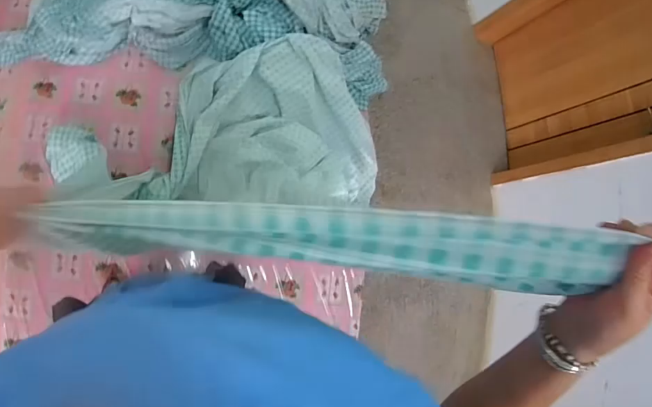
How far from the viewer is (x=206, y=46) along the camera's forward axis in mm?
1368

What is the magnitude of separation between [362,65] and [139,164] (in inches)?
34.09

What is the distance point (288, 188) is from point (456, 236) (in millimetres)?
1123

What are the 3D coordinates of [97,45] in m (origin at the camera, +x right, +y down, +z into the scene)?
(-0.708, -0.533, 1.170)

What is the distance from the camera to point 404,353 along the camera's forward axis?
6.149 feet

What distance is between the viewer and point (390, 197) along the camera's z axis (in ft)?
6.093

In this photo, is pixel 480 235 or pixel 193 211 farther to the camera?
pixel 193 211

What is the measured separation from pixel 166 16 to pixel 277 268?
3.024 ft

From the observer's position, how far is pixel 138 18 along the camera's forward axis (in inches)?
47.49

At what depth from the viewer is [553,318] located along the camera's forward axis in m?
0.304

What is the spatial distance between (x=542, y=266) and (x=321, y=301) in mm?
1233

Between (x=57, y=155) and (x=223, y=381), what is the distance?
1192mm

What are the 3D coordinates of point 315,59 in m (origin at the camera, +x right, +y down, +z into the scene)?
(-0.016, -0.476, 1.373)

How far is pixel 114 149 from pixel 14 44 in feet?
1.784

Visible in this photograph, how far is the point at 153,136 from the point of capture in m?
1.274

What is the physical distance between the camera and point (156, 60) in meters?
1.312

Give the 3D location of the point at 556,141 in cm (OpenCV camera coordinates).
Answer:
(126.8, -32.8, 203.4)

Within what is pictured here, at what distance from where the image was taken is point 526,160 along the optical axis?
214.9 cm

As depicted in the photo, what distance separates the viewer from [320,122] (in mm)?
1437
